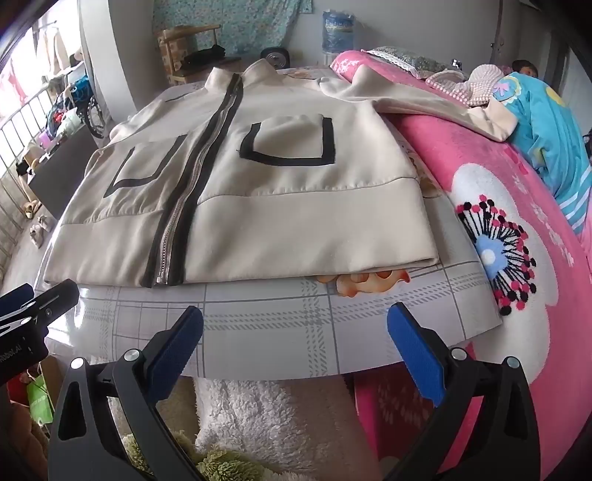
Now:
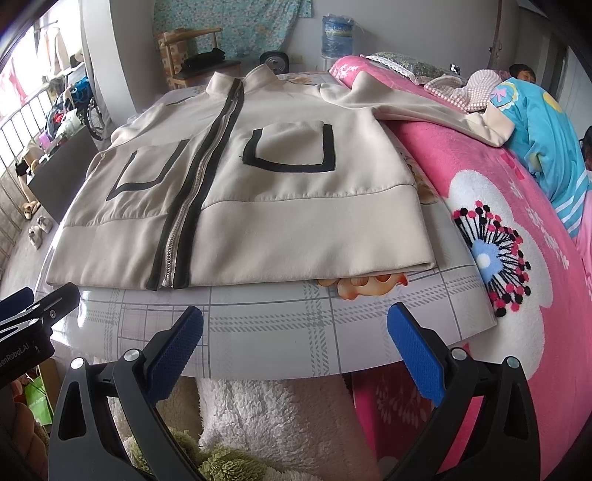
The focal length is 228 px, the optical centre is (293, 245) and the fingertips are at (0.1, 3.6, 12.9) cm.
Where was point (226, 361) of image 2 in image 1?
[221, 360]
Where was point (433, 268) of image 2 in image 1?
[436, 264]
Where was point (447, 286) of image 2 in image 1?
[450, 283]
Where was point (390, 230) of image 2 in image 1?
[392, 224]
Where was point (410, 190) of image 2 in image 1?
[413, 183]
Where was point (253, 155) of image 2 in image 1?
[251, 149]
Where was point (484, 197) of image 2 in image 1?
[489, 191]
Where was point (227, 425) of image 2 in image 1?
[223, 426]
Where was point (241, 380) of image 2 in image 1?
[237, 380]
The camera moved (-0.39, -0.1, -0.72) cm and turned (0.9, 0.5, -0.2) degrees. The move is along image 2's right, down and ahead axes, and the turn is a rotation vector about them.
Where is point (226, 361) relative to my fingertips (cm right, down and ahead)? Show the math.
Match in image 1: (221, 360)
Lens distortion: too large to triangulate
Estimated depth ≈ 15.1 cm
Right of the camera ≈ -5.0 cm
Down from the camera ≈ 8.7 cm
Offset = (right, down, depth) − fingertips = (-5.0, 8.7, 15.1) − (0.1, 3.6, 12.9) = (-5.1, 5.1, 2.2) cm
Is that point where the fingertips would close? no
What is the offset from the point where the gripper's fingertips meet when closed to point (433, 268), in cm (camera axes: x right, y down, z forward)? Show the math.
Match in image 1: (436, 264)
Lens distortion: too large to triangulate
Estimated depth ≈ 17.2 cm
Right of the camera ≈ 12.3 cm
Down from the camera ≈ 2.0 cm
Offset = (right, down, depth) − fingertips = (12.3, 2.0, 17.2) − (0.1, 3.6, 12.9) = (12.2, -1.6, 4.3) cm
Is that point where the fingertips would close? no
